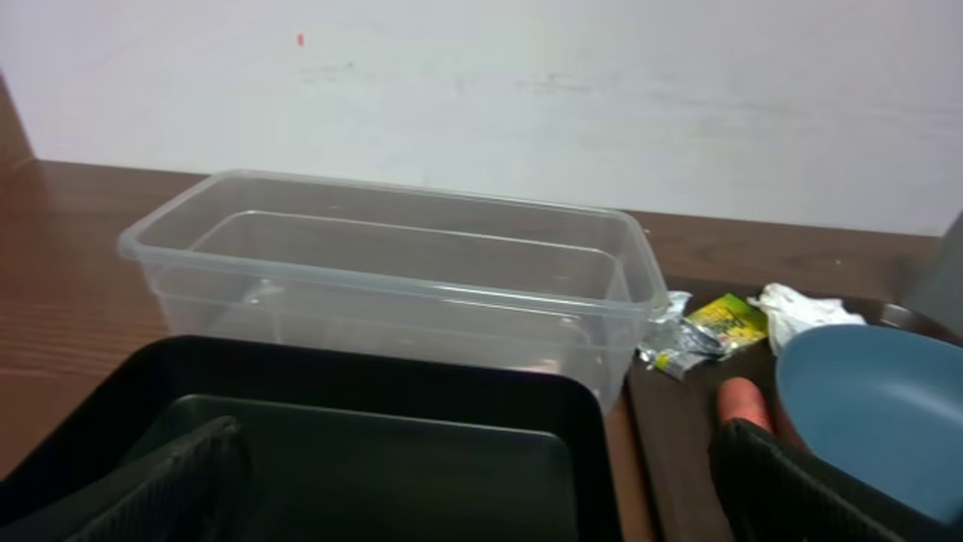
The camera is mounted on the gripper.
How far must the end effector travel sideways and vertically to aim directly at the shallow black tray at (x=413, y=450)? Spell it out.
Four centimetres left and fifteen centimetres down.
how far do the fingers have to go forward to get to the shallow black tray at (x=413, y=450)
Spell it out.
Fourteen centimetres.
